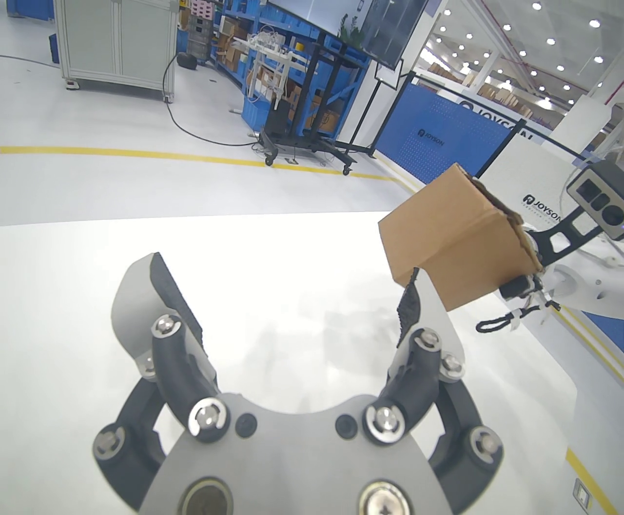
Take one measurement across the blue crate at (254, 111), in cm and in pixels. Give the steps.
Physical size ≈ 36.4 cm
Edges: (252, 129), (257, 98)
Apparent size = √((257 − 252)² + (129 − 98)²) = 31 px
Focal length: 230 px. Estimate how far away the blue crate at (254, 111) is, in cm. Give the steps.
Depth = focal length × physical size ÷ apparent size = 230 × 36.4 ÷ 31 = 270.1 cm
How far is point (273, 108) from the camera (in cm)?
209.0
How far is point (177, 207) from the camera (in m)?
1.30
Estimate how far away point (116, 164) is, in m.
1.38
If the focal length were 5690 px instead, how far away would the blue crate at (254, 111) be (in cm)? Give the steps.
Depth = focal length × physical size ÷ apparent size = 5690 × 36.4 ÷ 31 = 6681.2 cm
